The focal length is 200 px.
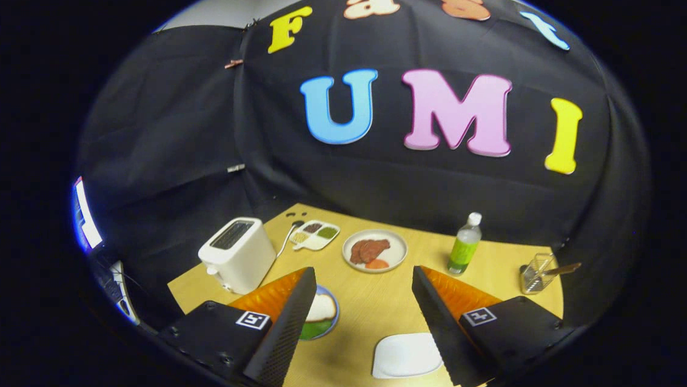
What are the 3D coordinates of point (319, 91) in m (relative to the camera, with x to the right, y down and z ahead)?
(-0.107, -0.457, 0.687)

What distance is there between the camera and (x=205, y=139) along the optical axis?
830 millimetres

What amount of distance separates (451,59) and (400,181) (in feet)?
1.709

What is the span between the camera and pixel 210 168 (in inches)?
34.89

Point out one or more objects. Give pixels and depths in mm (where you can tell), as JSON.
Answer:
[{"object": "clear bottle", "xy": [464, 244]}, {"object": "round plate", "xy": [375, 250], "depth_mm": 563}, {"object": "blue-rimmed plate", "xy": [322, 316], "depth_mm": 358}, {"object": "small divided tray", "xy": [315, 235], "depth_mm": 685}, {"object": "clear container", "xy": [536, 273]}, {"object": "empty white dish", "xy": [405, 355]}]

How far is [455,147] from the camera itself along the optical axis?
1.752 feet

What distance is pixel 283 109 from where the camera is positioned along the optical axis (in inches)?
32.08

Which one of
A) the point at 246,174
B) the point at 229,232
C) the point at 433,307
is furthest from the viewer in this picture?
the point at 246,174

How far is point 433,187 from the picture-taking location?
0.627 meters

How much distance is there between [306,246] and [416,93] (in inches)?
26.23

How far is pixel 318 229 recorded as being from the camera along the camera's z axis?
71.8 cm

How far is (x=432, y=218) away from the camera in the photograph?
2.205ft

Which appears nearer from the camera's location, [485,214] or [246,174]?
[485,214]

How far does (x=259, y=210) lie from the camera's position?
113.1 centimetres

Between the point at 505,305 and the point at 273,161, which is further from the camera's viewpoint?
the point at 273,161

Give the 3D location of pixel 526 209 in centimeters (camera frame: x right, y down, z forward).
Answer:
(62.4, 6.5, 46.5)

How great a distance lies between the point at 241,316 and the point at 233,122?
1.194 metres

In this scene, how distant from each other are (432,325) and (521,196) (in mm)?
664
